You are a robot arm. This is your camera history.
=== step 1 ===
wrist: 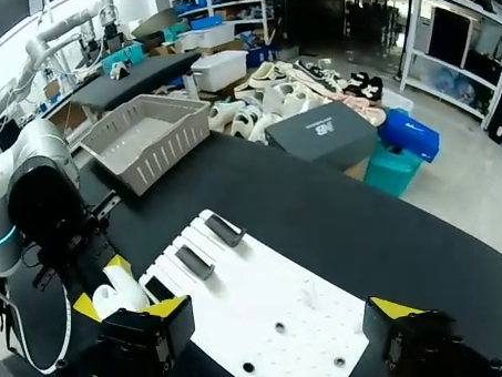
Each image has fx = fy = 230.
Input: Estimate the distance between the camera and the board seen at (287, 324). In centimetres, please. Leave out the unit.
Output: 23.0
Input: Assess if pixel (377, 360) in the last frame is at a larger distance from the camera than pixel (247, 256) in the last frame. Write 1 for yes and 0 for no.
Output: 0
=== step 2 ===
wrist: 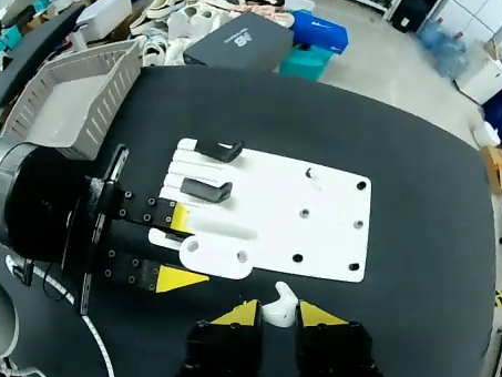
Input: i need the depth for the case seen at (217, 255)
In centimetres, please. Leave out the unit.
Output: 14.6
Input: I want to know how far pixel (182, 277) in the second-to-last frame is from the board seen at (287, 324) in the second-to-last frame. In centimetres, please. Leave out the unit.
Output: 15.2
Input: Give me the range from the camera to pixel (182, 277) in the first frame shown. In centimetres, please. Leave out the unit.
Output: 29.2
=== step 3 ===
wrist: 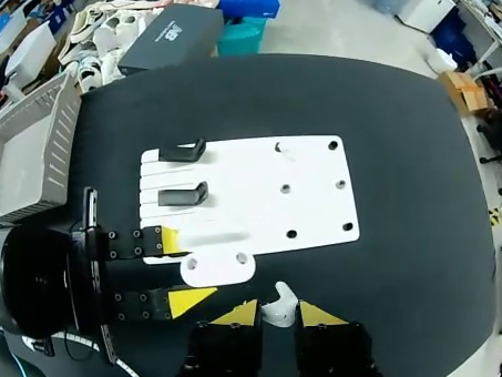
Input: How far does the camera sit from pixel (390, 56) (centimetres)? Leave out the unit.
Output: 145.0
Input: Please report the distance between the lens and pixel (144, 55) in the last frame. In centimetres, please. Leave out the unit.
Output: 54.0
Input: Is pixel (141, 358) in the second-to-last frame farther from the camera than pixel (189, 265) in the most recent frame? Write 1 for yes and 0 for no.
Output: 1
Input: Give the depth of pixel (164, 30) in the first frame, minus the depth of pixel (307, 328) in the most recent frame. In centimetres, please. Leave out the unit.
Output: 264.9
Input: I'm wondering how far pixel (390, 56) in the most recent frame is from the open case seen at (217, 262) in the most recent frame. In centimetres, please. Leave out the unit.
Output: 207.7
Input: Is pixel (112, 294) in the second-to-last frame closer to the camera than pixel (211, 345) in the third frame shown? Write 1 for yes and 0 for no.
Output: 0
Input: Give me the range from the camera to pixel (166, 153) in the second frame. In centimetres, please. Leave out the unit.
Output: 34.4
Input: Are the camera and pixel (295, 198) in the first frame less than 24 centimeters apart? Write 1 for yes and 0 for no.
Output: 0
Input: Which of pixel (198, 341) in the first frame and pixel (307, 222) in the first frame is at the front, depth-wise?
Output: pixel (198, 341) in the first frame
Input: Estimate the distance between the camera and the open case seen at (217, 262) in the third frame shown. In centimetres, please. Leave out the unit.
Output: 14.5
